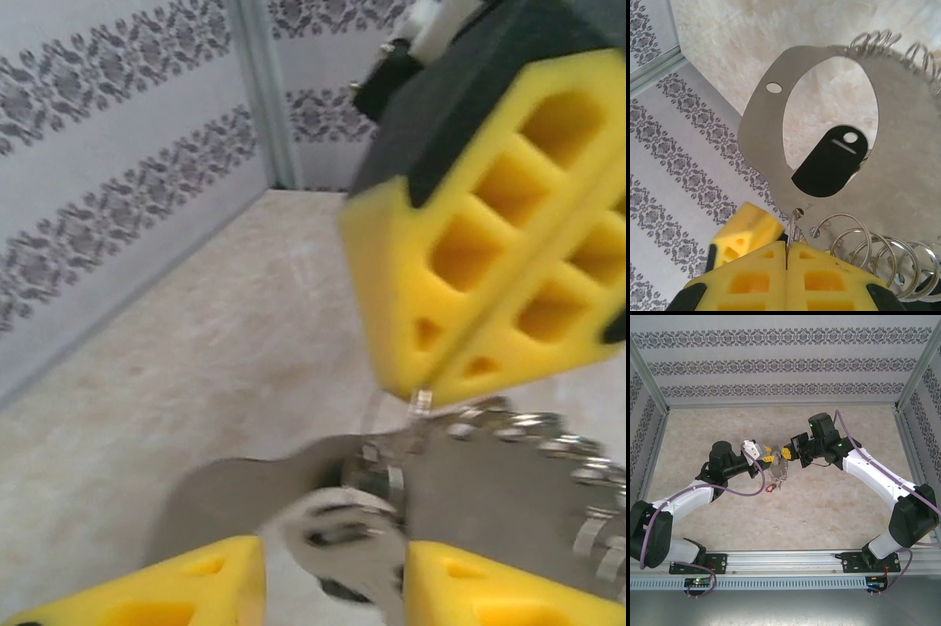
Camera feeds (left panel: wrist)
[INFO] measured depth of the plate located at x=532, y=499 (m): 0.118
[INFO] the plate located at x=532, y=499 side relative to gripper (left/right): right
